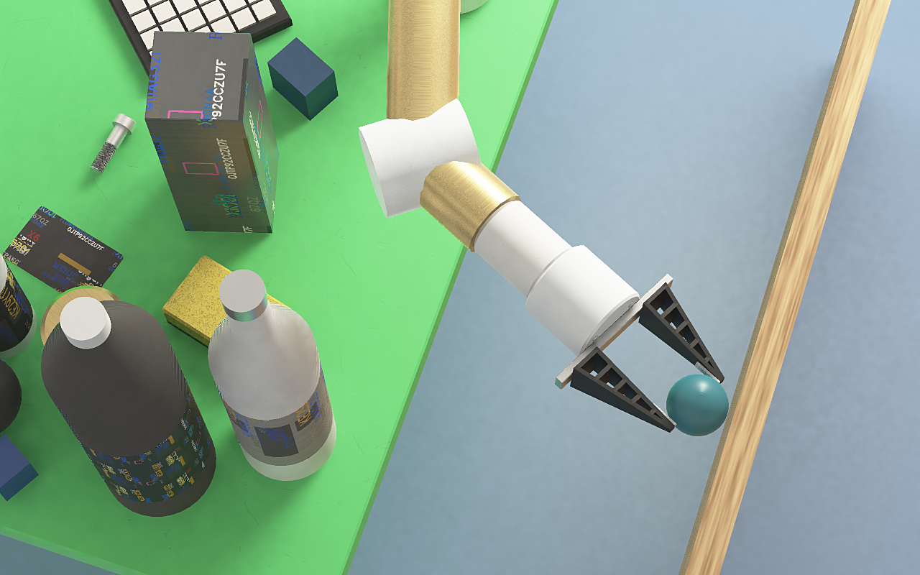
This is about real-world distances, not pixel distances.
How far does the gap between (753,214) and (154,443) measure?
1.101 m

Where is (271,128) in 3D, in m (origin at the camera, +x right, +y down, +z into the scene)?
(-0.152, -0.128, 1.624)

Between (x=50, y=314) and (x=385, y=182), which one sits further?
(x=50, y=314)

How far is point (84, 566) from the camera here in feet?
7.222

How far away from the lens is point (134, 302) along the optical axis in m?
1.630

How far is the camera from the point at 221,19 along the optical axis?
1.712 meters

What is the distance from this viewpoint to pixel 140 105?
1698 mm

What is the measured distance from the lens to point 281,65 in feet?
5.444

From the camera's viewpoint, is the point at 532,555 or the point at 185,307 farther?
the point at 532,555

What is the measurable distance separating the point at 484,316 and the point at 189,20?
69.7cm

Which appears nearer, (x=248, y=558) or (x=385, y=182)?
(x=385, y=182)

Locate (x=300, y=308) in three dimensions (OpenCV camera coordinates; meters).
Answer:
(-0.128, 0.017, 1.625)

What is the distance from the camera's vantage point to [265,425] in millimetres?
1442

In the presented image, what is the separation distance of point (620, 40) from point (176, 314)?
3.247ft

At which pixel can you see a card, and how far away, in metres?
(61,253), 1.647 metres

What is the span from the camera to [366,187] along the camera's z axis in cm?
166.5

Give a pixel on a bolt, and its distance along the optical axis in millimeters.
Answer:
(113, 141), 1669 millimeters

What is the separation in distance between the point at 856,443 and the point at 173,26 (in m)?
0.949

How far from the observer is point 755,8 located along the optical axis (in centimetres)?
244.6
